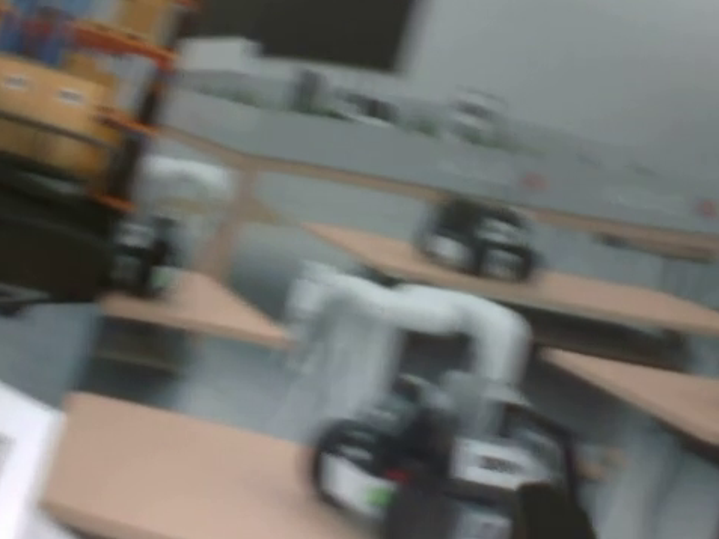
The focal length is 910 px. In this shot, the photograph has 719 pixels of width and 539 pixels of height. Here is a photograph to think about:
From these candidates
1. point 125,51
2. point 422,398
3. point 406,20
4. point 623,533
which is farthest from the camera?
point 125,51

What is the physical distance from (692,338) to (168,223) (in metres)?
0.13

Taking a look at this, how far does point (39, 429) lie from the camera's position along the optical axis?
0.23 meters

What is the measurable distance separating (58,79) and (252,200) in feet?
0.27

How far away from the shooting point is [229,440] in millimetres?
207

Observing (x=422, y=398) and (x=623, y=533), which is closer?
(x=623, y=533)

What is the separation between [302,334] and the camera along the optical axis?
205 mm

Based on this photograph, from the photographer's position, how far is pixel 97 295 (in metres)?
0.23

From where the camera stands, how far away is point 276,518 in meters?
0.20

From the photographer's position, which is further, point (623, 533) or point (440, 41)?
point (440, 41)

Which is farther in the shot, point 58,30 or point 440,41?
point 58,30

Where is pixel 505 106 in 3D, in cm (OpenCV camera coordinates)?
(3.1, -3.5, 19.8)

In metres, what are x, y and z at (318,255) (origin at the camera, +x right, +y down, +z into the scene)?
(-0.009, -0.003, 0.208)

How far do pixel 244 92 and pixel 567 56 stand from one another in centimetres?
7.9

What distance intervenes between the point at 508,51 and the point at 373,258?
0.05m

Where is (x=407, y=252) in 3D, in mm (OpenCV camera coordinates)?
(10, -4, 199)

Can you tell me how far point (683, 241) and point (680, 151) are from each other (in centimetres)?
1.8

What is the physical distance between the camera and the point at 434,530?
0.18 meters

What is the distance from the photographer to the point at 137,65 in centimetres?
24.8

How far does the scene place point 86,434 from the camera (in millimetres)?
225

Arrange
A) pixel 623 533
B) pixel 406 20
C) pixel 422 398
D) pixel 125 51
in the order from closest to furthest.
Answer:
pixel 623 533 < pixel 422 398 < pixel 406 20 < pixel 125 51

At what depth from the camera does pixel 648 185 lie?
0.18 meters

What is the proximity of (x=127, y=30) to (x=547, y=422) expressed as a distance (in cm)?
15.7
